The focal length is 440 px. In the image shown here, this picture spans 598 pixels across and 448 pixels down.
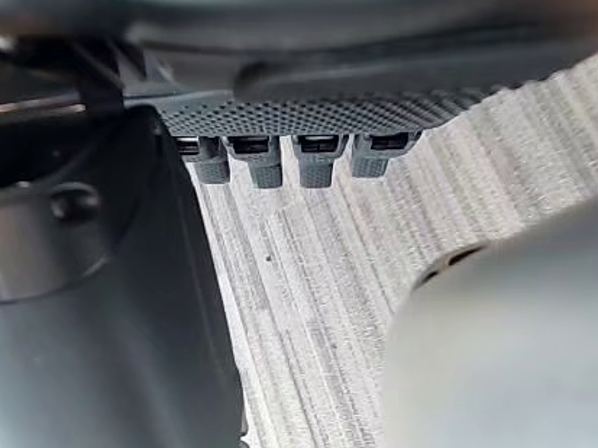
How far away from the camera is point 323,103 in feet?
0.23

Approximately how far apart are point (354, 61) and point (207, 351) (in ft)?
0.14

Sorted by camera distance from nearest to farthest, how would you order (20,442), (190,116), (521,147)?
1. (20,442)
2. (190,116)
3. (521,147)

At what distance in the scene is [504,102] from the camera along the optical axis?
60.4cm

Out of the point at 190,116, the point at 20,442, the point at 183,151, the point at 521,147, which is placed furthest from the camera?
the point at 521,147

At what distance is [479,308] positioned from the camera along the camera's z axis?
0.07 m

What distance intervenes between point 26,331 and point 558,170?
629mm

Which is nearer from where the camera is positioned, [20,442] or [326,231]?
[20,442]

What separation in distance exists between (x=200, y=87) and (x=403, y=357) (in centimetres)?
5.9

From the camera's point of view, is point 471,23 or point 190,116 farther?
point 190,116

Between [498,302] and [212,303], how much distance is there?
0.137ft

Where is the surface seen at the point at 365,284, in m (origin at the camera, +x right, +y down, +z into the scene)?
(0.101, 0.094, 0.670)

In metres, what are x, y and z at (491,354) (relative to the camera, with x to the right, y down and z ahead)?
(0.027, 0.019, 0.063)

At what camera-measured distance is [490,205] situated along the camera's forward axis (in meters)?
0.60

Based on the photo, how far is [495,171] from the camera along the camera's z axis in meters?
0.60

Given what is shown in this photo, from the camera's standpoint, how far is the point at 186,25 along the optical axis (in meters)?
0.05

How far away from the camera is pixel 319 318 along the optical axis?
2.299 feet

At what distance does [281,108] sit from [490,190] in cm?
58.5

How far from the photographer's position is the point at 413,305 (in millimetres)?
86

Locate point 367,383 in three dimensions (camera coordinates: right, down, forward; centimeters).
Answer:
(10.1, 23.9, 65.0)

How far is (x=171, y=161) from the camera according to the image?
6.0cm

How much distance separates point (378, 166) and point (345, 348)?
0.59 metres
